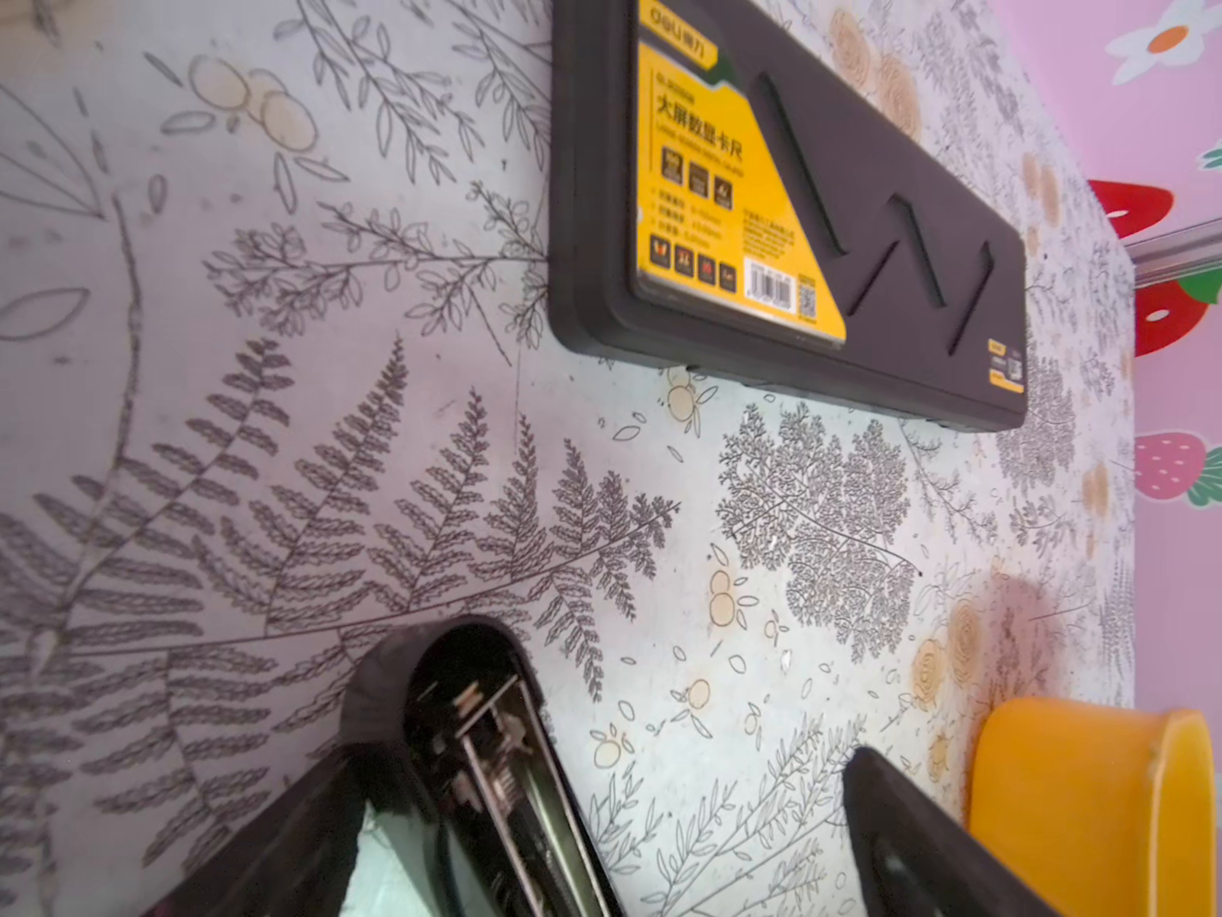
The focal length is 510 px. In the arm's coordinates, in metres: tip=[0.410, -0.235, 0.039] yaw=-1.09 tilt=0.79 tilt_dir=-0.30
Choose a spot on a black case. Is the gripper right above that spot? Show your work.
Black case: at (919, 256)
Where the gripper would land: (524, 722)
Offset right in the picture ≈ 0.142 m
Offset up in the picture ≈ 0.131 m
Picture right, in the arm's axes = (cos(yaw), sin(yaw)) = (cos(-1.09), sin(-1.09)) = (0.462, -0.887)
Picture up, in the arm's axes = (-sin(yaw), cos(yaw)) = (0.887, 0.462)
Move = offset right × picture right + offset up × picture up = 0.142 × (0.462, -0.887) + 0.131 × (0.887, 0.462) = (0.182, -0.065) m
Goal = tip + move = (0.410, -0.235) + (0.182, -0.065) = (0.592, -0.300) m
Length of the move = √(0.182² + (-0.065)²) = 0.193 m
Lined up (within 0.02 m)? 0.193 ≥ 0.02, so no
